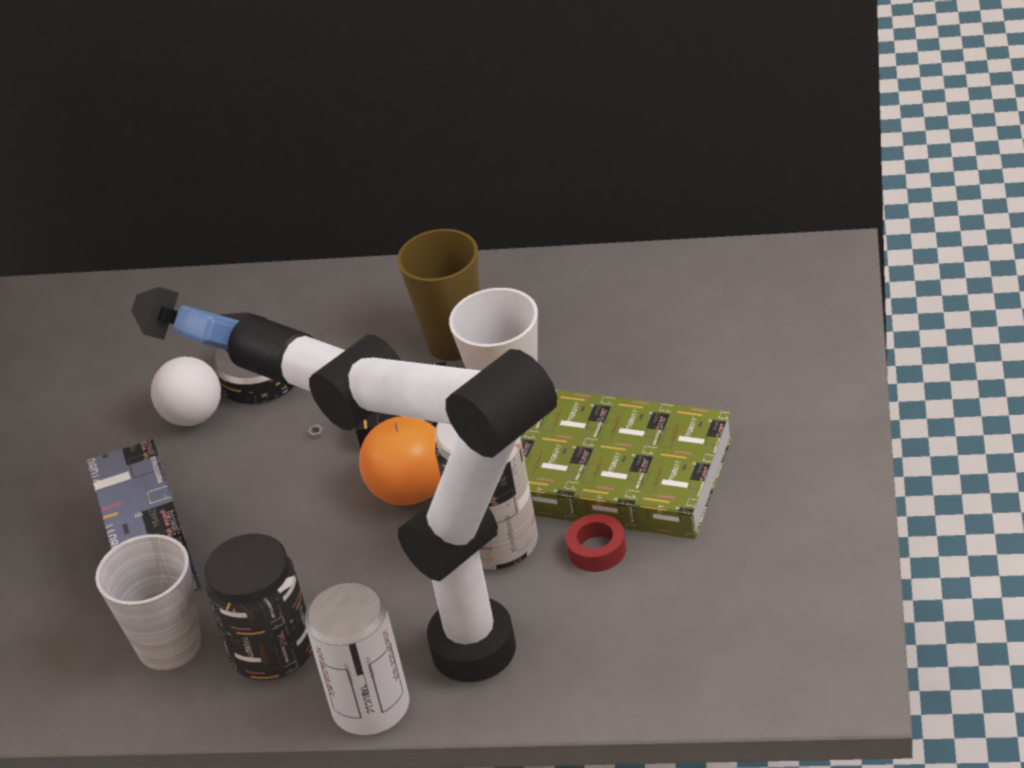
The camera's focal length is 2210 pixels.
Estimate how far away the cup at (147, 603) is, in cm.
191.3
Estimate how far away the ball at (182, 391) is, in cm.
208.2
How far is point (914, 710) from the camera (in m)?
2.631
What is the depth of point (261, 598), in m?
1.814
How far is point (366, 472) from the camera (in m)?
1.983
